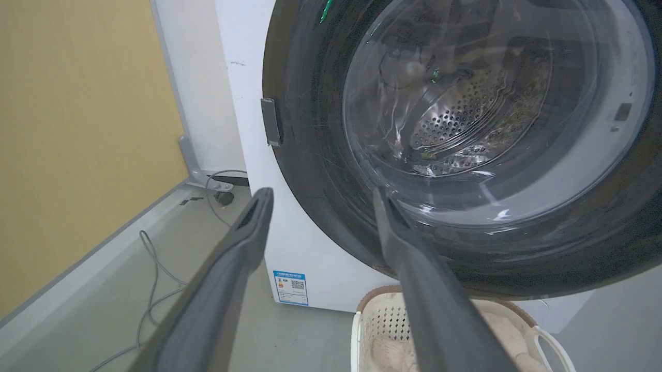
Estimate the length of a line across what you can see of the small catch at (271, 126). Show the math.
Real size ~ 6.1 cm
Edges: (266, 98), (275, 146)
Apparent size = sqrt((275 - 266)**2 + (146 - 98)**2) = 49 px
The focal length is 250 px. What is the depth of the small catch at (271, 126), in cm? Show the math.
Depth = focal length * real size / apparent size = 250 * 6.1 / 49 = 31.1 cm
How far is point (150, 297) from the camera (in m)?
0.652
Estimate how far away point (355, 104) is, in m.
0.356
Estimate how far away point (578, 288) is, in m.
0.312
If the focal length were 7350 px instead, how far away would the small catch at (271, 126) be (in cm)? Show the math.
Depth = focal length * real size / apparent size = 7350 * 6.1 / 49 = 915.0 cm
